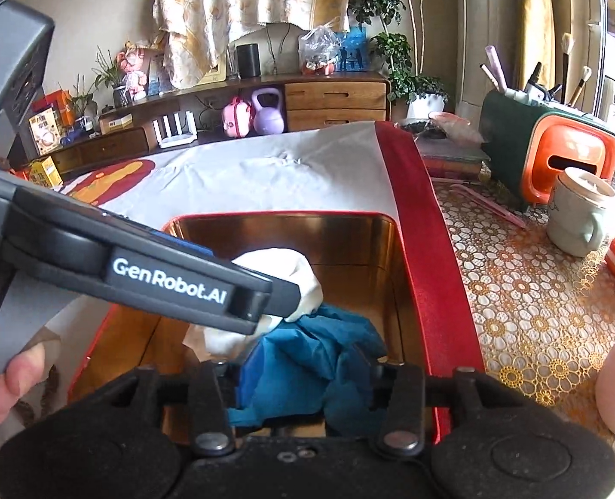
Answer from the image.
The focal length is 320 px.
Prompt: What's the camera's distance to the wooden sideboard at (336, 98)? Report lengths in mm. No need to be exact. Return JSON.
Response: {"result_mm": 1485}

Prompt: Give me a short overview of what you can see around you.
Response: My gripper is over an open box with a shiny gold-coloured inside, which holds some crumpled fabric. The box is on a table, with a mug and a container of brushes on a patterned lace-like covering to the right. Behind it, a long wooden unit along the wall holds plants and various small items, with a curtain hanging above.

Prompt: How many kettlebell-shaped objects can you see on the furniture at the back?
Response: Just one.

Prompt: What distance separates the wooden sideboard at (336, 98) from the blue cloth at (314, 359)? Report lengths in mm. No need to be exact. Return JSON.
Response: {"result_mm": 1554}

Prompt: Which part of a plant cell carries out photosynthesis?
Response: The chloroplast.

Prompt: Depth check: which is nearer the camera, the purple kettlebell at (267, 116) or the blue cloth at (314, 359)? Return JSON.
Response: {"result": "blue cloth"}

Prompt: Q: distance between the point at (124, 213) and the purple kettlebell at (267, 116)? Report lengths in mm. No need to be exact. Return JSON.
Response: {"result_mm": 1333}

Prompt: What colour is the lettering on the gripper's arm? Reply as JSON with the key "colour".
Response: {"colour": "white"}

